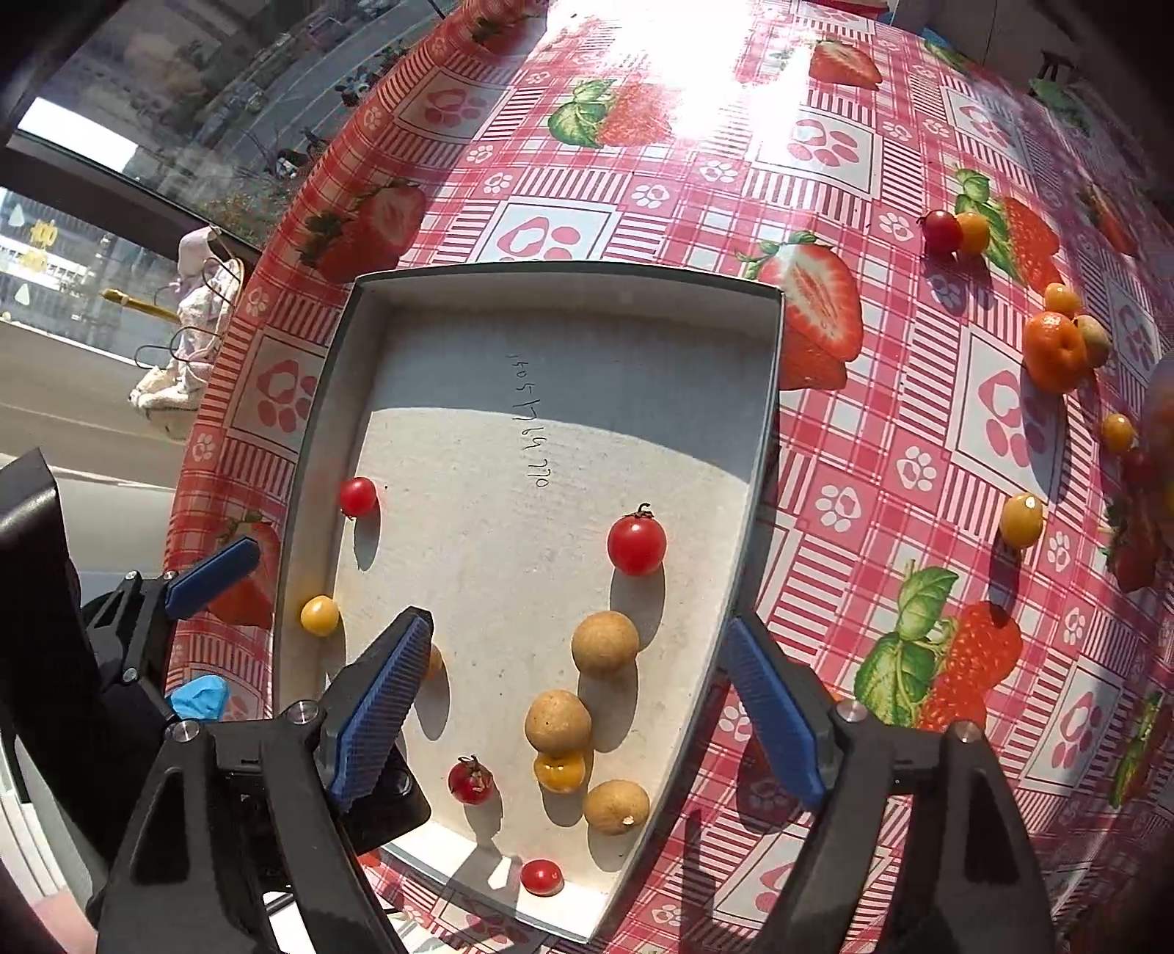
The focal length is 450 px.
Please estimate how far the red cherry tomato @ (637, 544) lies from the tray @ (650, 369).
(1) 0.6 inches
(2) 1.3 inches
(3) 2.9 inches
(3) 2.9 inches
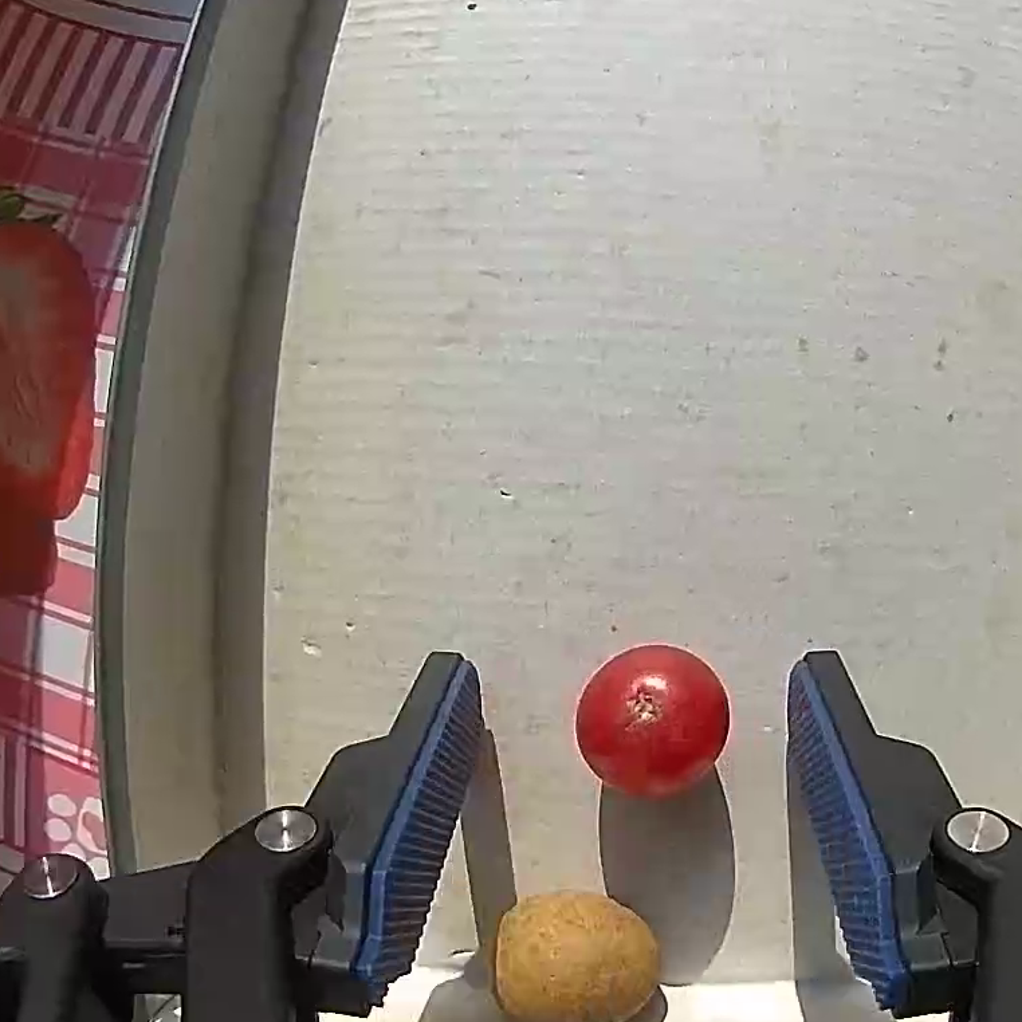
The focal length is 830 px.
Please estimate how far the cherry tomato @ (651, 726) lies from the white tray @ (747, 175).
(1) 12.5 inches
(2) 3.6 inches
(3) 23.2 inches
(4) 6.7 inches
(2) 3.6 inches
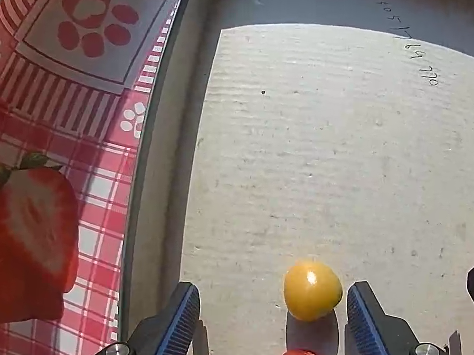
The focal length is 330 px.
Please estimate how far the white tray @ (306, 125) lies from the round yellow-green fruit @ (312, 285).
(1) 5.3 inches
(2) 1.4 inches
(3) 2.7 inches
(3) 2.7 inches
